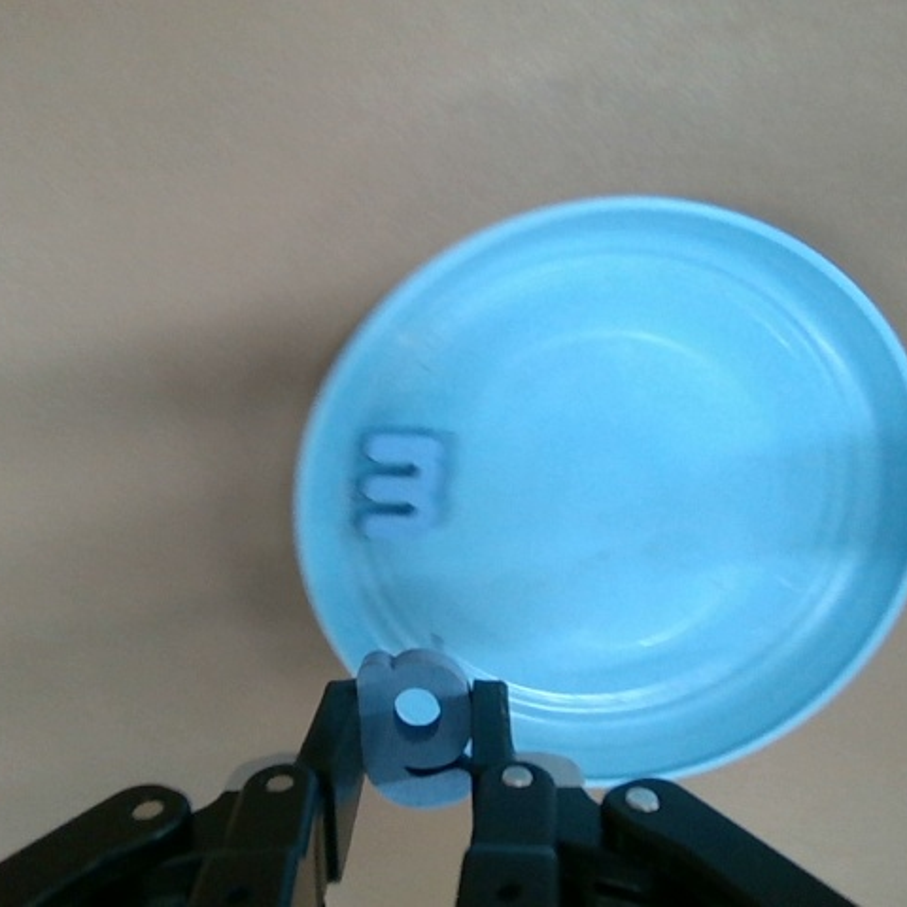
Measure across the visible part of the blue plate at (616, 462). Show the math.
Actual size ≈ 19.2 cm
Edge pixels: (347, 348), (900, 607)
Size in pixels = sqrt((900 - 347)^2 + (607 - 348)^2) = 611 px
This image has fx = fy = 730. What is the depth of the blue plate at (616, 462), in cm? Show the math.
Distance from the camera = focal length * actual size / size in pixels = 730 * 19.2 / 611 = 22.9 cm
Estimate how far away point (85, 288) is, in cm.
22.9
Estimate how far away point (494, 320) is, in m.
0.226
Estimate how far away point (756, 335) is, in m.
0.227
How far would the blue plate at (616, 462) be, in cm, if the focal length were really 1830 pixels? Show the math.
Distance from the camera = focal length * actual size / size in pixels = 1830 * 19.2 / 611 = 57.5 cm
